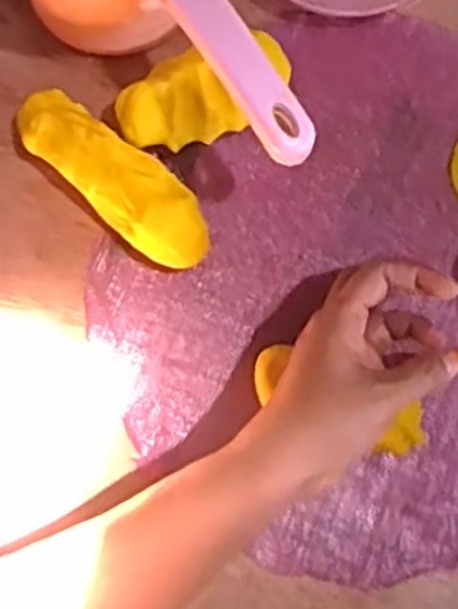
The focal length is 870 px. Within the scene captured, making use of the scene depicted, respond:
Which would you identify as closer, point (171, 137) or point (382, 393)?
point (382, 393)

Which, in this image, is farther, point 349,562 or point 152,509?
point 349,562

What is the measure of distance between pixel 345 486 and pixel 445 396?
0.083 metres

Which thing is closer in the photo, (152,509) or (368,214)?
(152,509)

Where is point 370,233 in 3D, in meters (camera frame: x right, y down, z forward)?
(0.090, -0.046, 0.554)

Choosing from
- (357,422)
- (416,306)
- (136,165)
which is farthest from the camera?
(416,306)

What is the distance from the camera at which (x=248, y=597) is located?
1.670 ft

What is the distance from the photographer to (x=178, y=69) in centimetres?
52.8

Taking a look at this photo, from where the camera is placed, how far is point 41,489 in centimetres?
51.2

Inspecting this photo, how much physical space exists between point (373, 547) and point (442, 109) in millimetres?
281

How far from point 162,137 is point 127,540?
0.232 m

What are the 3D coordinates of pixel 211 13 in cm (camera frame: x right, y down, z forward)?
(-0.9, -15.1, 43.4)

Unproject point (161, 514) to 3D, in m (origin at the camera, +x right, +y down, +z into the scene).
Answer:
(-0.033, 0.101, 0.438)

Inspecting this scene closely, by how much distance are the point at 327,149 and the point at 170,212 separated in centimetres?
12.7

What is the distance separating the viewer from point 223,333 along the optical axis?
20.91 inches

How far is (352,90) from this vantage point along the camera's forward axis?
568 millimetres

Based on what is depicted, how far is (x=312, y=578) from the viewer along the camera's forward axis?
1.693ft

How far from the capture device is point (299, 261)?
0.545 meters

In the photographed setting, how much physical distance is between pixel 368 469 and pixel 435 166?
19.8cm

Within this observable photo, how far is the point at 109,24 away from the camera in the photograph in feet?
1.636

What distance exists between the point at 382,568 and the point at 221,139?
10.80 inches

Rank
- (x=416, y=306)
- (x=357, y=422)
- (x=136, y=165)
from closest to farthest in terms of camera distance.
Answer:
(x=357, y=422)
(x=136, y=165)
(x=416, y=306)

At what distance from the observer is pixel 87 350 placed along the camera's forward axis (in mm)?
523
